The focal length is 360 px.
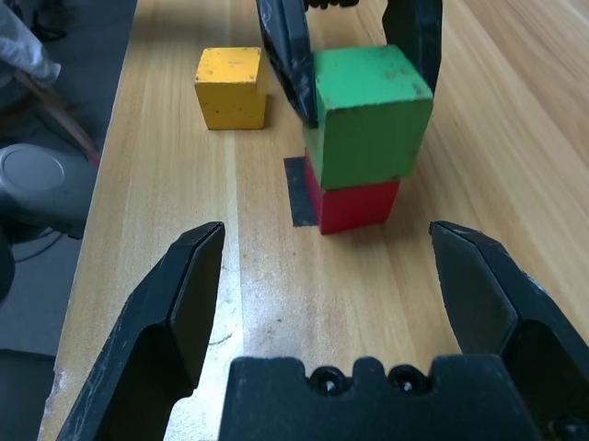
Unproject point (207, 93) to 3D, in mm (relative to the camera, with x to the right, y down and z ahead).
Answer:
(-53, -81, 230)

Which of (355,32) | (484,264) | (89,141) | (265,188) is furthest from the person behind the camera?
(89,141)

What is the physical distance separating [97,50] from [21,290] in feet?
3.459

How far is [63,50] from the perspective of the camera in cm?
150.9

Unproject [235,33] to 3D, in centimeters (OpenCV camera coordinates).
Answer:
(-4.9, -16.6, 31.9)

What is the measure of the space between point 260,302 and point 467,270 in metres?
0.113

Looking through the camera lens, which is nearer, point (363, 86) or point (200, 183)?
point (363, 86)

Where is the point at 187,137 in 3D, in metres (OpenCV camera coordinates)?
(-0.071, -0.058, 0.251)

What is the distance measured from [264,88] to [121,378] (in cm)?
22.3

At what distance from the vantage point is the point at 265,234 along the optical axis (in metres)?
0.207

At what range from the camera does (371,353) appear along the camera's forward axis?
16.8cm

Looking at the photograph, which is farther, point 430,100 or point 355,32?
point 355,32

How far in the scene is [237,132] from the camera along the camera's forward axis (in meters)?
0.253

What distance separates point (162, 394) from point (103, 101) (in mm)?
1478

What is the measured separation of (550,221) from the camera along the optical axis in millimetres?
204

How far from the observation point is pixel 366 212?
0.196m

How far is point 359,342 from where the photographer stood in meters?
0.171

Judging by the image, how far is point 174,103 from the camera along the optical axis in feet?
0.886

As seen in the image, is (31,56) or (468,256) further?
(31,56)

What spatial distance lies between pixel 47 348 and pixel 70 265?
9.06 inches

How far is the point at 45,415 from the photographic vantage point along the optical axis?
0.158 metres

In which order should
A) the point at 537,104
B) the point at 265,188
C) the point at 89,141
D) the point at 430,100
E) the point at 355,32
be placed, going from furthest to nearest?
1. the point at 89,141
2. the point at 355,32
3. the point at 537,104
4. the point at 265,188
5. the point at 430,100

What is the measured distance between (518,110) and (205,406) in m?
0.273
